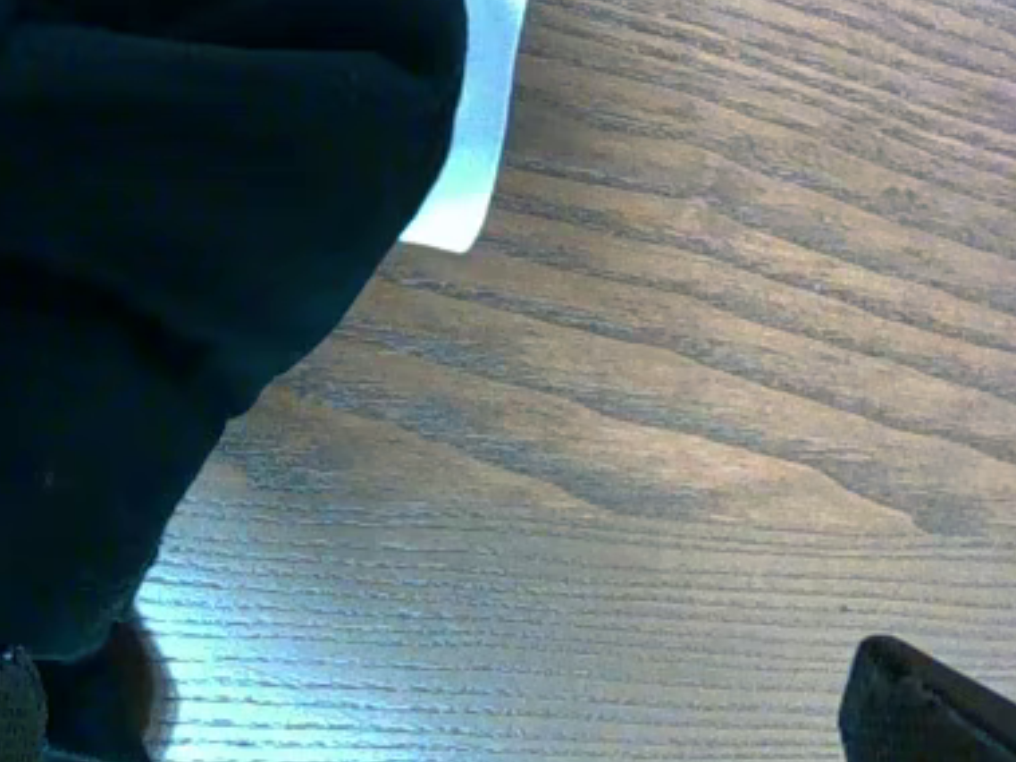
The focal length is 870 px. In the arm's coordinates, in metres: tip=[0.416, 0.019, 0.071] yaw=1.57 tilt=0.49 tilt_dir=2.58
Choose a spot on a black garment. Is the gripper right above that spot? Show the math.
Black garment: pixel (4, 143)
Where the gripper would land: (307, 526)
Gap right in the picture ≈ -0.048 m
Gap up in the picture ≈ 0.063 m
Picture right, in the arm's axes = (cos(yaw), sin(yaw)) = (cos(1.57), sin(1.57)) = (0.001, 1.000)
Picture up, in the arm's axes = (-sin(yaw), cos(yaw)) = (-1.000, 0.001)
Move = gap right * picture right + gap up * picture up = -0.048 * (0.001, 1.000) + 0.063 * (-1.000, 0.001) = (-0.063, -0.048) m
New position = tip + move = (0.416, 0.019) + (-0.063, -0.048) = (0.353, -0.029) m
Length of the move = sqrt((-0.063)^2 + (-0.048)^2) = 0.079 m
Lined up (within 0.02 m)? 0.079 >= 0.02, so no
